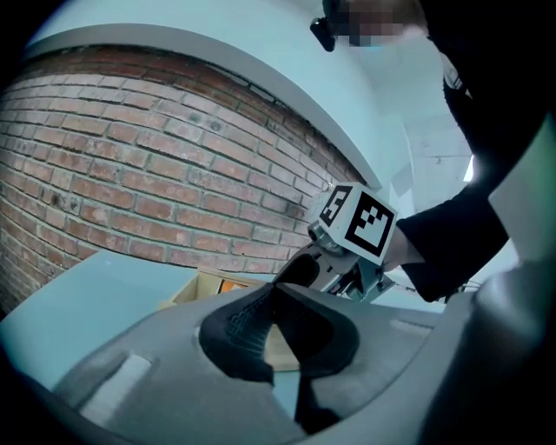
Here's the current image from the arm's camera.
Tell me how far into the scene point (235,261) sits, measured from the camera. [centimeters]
42.1 centimeters.

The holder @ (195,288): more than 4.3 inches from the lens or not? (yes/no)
Yes.

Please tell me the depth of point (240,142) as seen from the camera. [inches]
15.6 inches.

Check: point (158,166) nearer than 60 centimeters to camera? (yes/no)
Yes.

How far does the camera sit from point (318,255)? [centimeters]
17.1 centimeters.

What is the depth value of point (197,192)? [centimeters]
34.3 centimeters.

